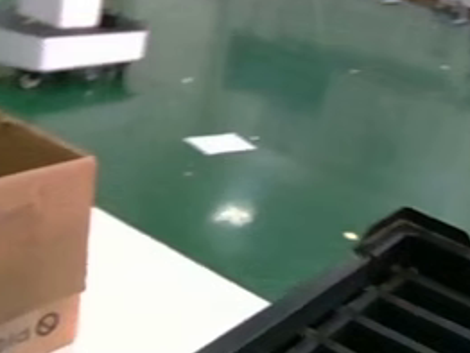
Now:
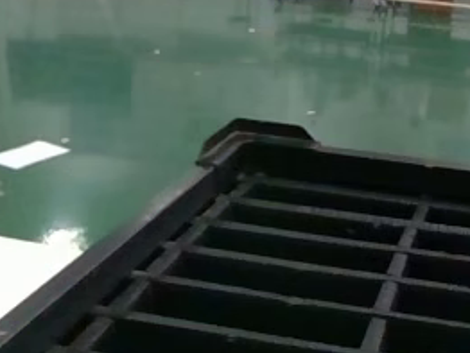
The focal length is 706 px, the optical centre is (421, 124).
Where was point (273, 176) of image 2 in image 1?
[426, 275]
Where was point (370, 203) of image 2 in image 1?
out of view
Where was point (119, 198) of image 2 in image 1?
[287, 204]
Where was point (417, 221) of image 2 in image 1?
out of view
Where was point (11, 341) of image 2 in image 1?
out of view
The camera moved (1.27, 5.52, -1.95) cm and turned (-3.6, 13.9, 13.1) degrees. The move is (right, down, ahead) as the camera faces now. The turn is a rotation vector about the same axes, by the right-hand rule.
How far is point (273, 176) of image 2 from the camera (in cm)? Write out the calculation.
In image 1: (426, 275)
Lens distortion: small
Without the rotation = (426, 275) rotated by (3.6, -13.9, -13.1) degrees = (284, 247)
Shift in y = 247 - 176 = 71 px
Pixels from centre = 247 - 124 = 123 px
Depth = (focal length * move down - pixels from centre * move ahead) / shift = (706 * 5.52 - 123 * (-1.95)) / 71 = (3897.12 - (-239.85)) / 71 = 4136.97 / 71 = 58.3 cm
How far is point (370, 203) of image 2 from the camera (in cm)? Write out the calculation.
In image 1: out of view, so can't triangulate
Estimated depth ~ 55.0 cm
